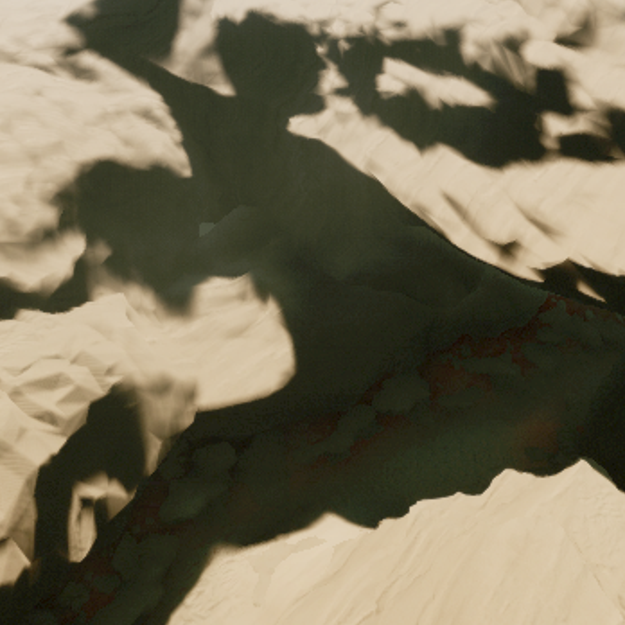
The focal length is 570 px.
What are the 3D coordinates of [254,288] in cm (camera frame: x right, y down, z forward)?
(-277, -141, 2868)

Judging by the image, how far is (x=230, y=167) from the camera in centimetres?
3283

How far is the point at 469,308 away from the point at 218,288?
54.5 ft

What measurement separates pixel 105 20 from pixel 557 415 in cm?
3540

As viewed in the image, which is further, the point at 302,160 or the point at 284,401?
the point at 302,160

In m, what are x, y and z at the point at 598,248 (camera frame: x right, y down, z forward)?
(10.46, -2.39, 20.11)

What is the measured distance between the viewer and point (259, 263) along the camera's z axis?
97.8 ft

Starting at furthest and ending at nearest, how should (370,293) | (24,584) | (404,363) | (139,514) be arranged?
(404,363), (370,293), (139,514), (24,584)

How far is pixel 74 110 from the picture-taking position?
89.3 feet

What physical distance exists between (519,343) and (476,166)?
76.1 ft

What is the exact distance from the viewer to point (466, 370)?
37665 mm

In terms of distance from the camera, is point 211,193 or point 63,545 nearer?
point 63,545

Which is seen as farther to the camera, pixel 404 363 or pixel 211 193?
pixel 404 363

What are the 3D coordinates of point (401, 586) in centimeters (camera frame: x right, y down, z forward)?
(272, 784, 1839)

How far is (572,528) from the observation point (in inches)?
686

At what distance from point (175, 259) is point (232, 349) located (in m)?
5.88

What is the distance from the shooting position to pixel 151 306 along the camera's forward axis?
86.4ft

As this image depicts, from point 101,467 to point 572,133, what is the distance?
22.3 metres

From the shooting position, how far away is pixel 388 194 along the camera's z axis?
2553cm

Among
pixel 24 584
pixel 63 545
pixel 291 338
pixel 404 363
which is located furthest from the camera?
pixel 404 363

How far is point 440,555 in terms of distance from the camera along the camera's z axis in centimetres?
1757

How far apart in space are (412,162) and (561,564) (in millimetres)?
15927

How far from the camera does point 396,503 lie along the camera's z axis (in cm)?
2795
